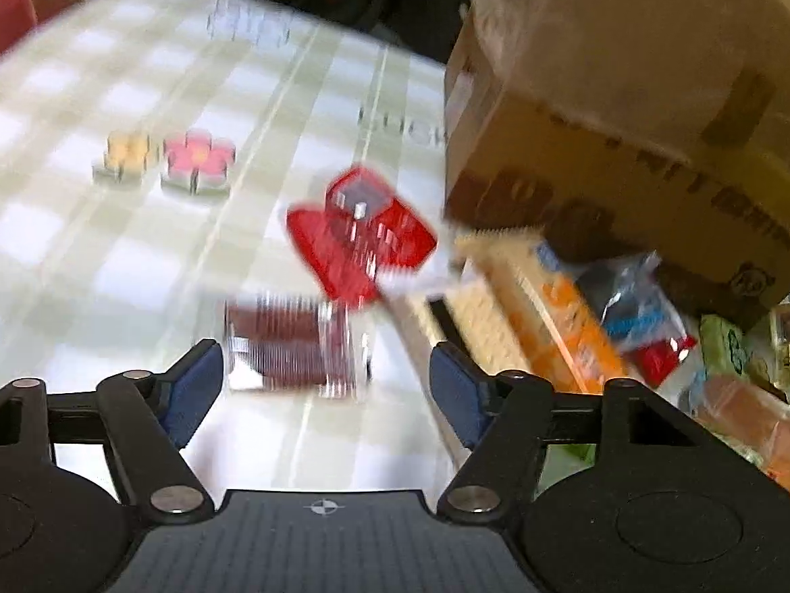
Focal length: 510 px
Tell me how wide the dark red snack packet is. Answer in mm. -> 61 mm
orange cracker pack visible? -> Yes
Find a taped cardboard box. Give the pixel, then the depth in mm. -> (646, 78), 204 mm
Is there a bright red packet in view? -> Yes
